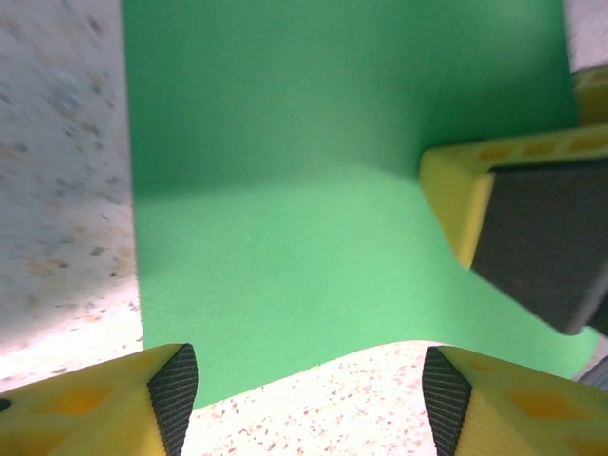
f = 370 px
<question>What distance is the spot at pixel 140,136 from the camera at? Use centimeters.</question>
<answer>Approximately 10.3 cm.</answer>
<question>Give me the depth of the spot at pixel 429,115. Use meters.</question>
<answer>It's roughly 0.152 m from the lens.</answer>
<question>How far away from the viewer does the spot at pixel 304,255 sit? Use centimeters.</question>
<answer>Around 14.6 cm.</answer>
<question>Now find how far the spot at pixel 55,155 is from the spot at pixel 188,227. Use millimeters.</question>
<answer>Roughly 40 mm in a straight line.</answer>
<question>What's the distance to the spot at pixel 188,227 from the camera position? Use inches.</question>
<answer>Somewhere near 4.6 in.</answer>
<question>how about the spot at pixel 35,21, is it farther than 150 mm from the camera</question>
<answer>no</answer>
